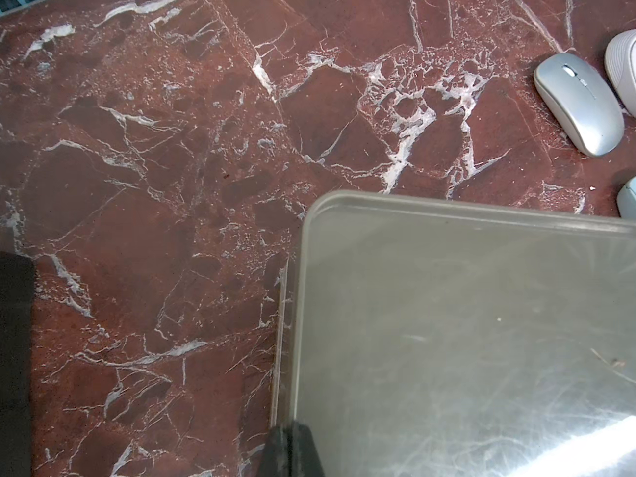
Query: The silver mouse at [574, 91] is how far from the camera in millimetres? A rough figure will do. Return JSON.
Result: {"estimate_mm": 338}
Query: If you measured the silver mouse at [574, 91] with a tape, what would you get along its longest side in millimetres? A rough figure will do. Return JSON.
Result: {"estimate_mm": 111}
